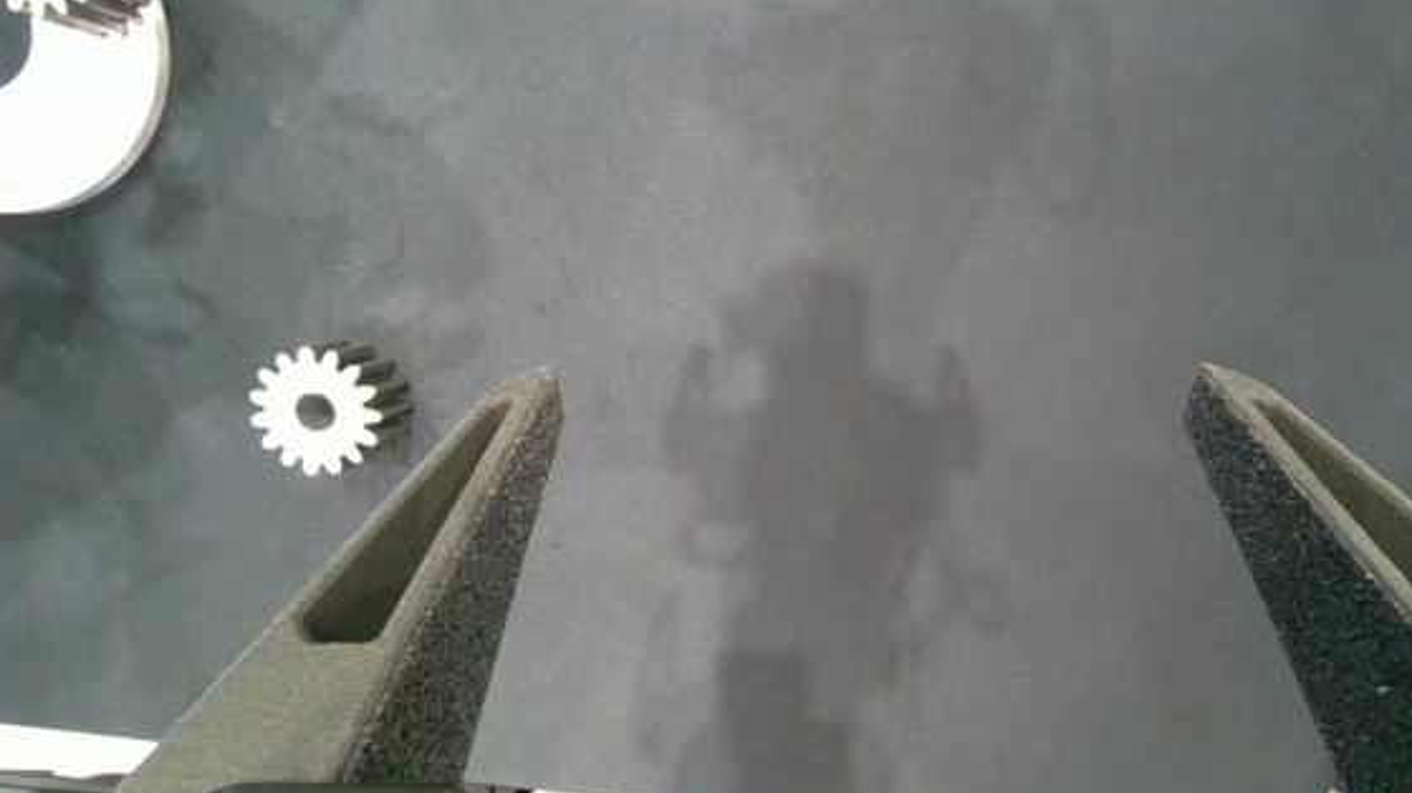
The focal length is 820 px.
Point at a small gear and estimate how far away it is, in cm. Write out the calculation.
Location: (337, 400)
Opposite edges: (295, 355), (364, 455)
Size in the image = √((364 − 295)² + (455 − 355)²) = 121 px
Real size ≈ 4.6 cm
Depth = focal length × real size / size in the image = 820 × 4.6 / 121 = 31.2 cm
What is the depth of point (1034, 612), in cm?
37.1
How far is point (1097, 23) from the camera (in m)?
0.32
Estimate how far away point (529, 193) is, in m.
0.33
